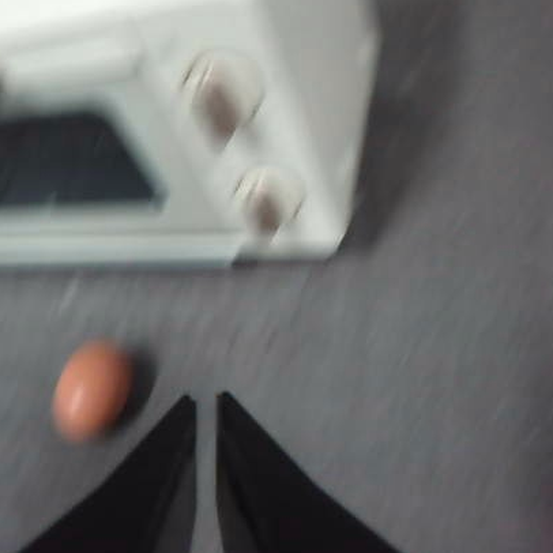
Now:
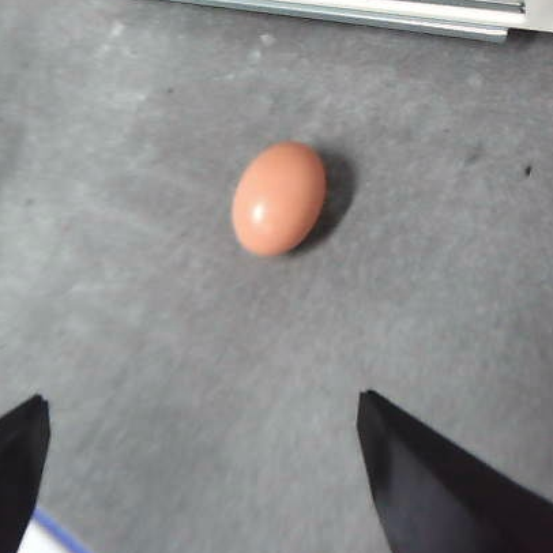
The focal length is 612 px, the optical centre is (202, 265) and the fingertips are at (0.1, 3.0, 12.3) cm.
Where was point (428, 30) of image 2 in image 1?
[185, 261]
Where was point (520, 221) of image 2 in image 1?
[271, 376]
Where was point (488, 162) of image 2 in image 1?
[243, 341]
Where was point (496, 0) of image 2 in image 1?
[222, 232]
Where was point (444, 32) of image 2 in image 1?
[196, 260]
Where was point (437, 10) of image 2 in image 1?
[187, 244]
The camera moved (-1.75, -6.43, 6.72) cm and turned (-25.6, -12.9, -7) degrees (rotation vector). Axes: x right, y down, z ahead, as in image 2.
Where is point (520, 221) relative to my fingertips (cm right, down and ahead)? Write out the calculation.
Same point in image 1: (271, 376)
Lens distortion: small
Without the rotation = (271, 376) rotated by (25.6, 12.9, 7) degrees = (424, 113)
Disparity in y = 113 - 221 = -108 px
Pixels from centre = 113 - 265 = -152 px
Depth = (focal length * move down - pixels from centre * move ahead) / disparity = (612 * (-6.43) - (-152) * 6.72) / (-108) = (-3935.16 - (-1021.44)) / (-108) = -2913.72 / (-108) = 27.0 cm
Right of the camera = (x - centre x) * depth / focal length = (520 - 202) * 27.0 / 612 = 14.0 cm
Down from the camera = (y - centre y) * depth / focal length = (221 - 265) * 27.0 / 612 = -1.9 cm
Offset = (right, down, depth) - fingertips = (14.0, -1.9, 27.0) - (0.1, 3.0, 12.3) = (13.9, -4.9, 14.7) cm
Is that point where the fingertips would close? no
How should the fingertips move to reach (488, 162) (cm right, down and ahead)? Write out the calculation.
Same point in image 1: (243, 341)
Lens distortion: small
Without the rotation = (243, 341) rotated by (25.6, 12.9, 7) degrees = (401, 71)
Disparity in y = 71 - 162 = -91 px
Pixels from centre = 71 - 265 = -194 px
Depth = (focal length * move down - pixels from centre * move ahead) / disparity = (612 * (-6.43) - (-194) * 6.72) / (-91) = (-3935.16 - (-1303.68)) / (-91) = -2631.48 / (-91) = 28.9 cm
Right of the camera ~ 13.4 cm
Down from the camera ~ -4.8 cm
Offset = (right, down, depth) - fingertips = (13.4, -4.8, 28.9) - (0.1, 3.0, 12.3) = (13.3, -7.8, 16.6) cm
Is that point where the fingertips would close? no
